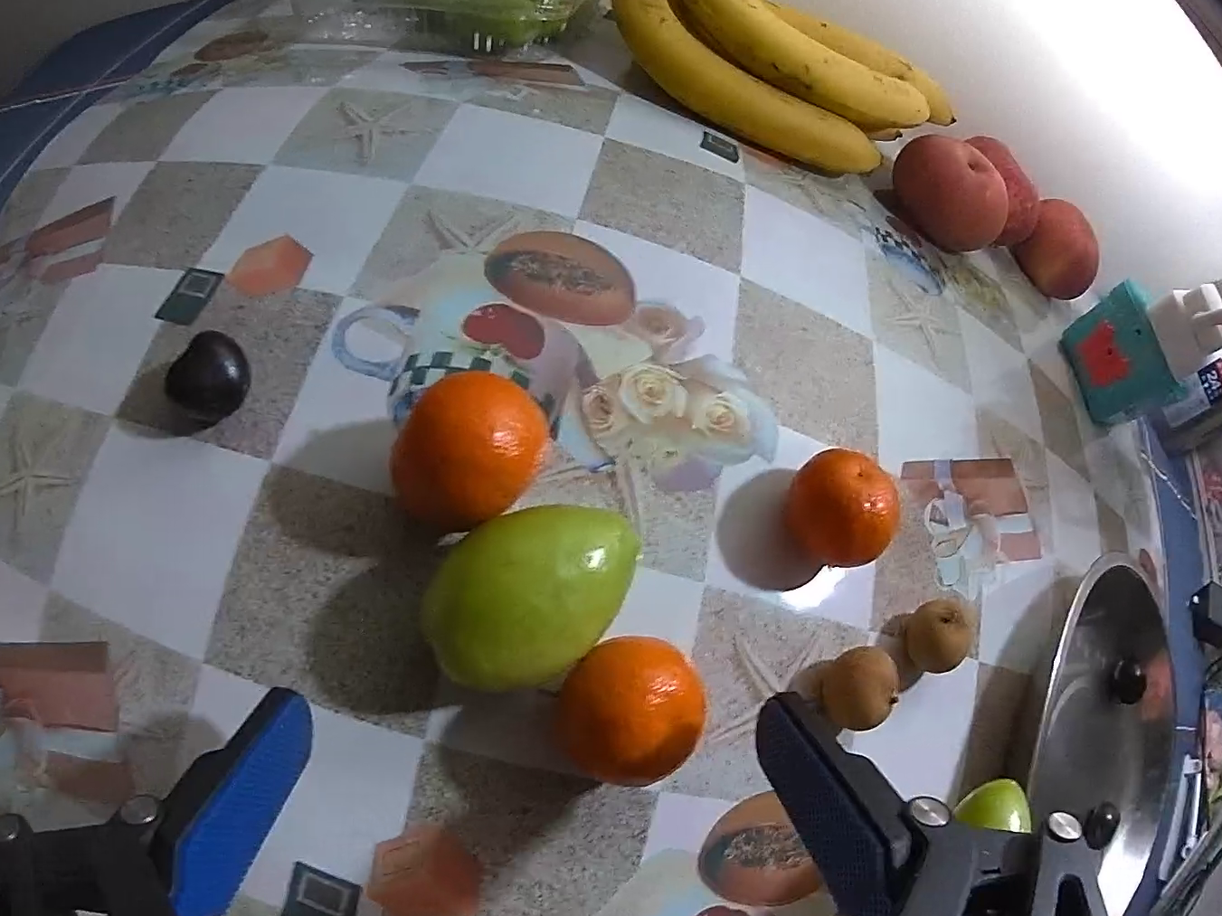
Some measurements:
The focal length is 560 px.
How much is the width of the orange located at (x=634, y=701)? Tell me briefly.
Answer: Somewhere near 1.4 in.
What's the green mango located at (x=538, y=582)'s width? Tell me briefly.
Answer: Just about 1.4 in.
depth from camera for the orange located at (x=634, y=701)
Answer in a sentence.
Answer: I'd estimate 4.6 in.
